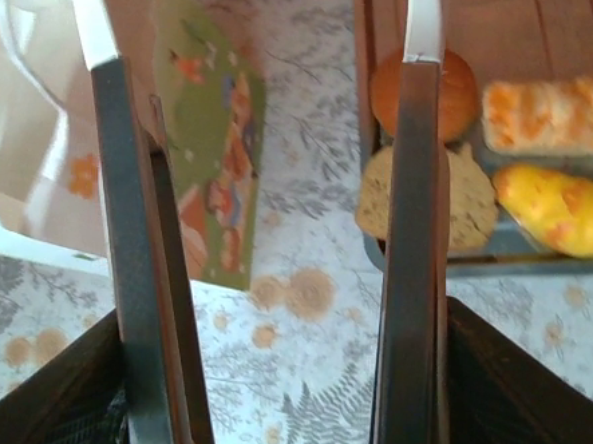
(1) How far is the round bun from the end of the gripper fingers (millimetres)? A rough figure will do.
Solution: 382 millimetres
